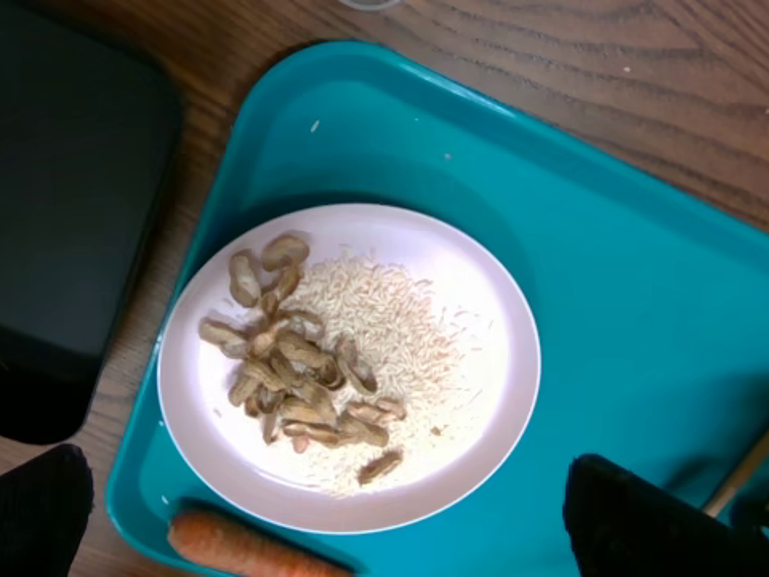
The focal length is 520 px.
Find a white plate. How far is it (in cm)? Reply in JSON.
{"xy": [412, 241], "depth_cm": 24.2}
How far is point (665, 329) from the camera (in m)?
0.271
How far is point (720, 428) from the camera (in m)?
0.296
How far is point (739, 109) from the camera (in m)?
0.232
